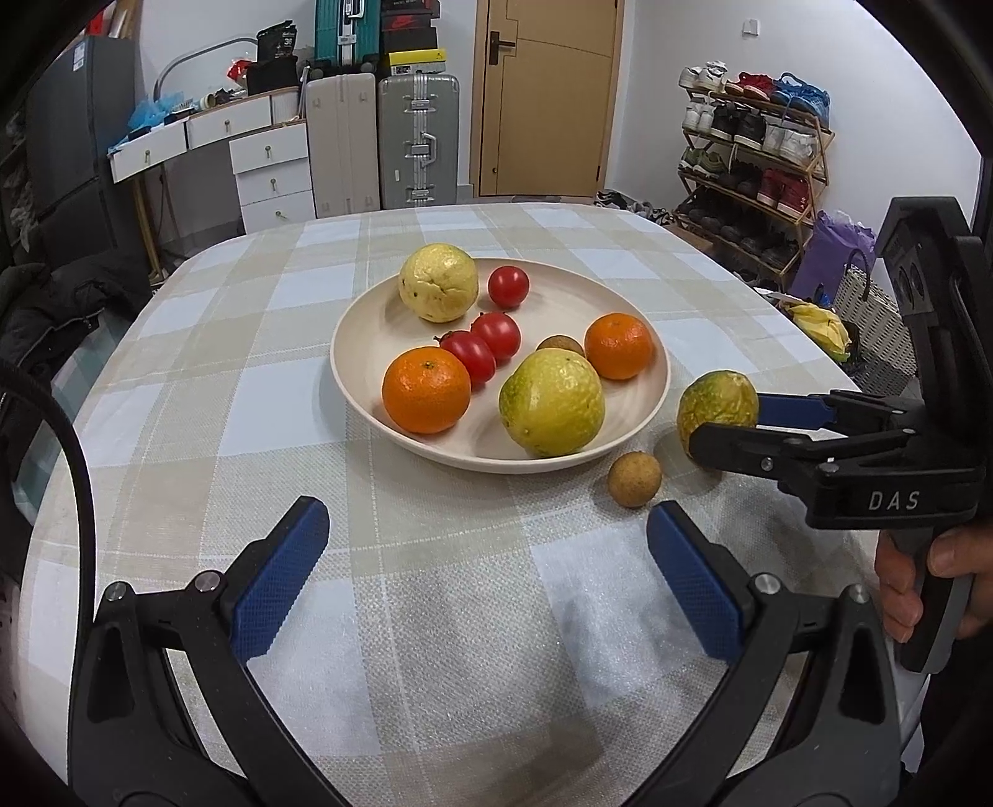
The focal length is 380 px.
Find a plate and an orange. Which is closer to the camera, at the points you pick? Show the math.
Plate: at (377, 326), depth ≈ 27.9 cm
Orange: at (426, 385), depth ≈ 19.1 cm
Comparison: 19.1 < 27.9
Closer to the camera: orange
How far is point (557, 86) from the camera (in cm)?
189.1
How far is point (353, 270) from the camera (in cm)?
37.4
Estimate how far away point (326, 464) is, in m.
0.20
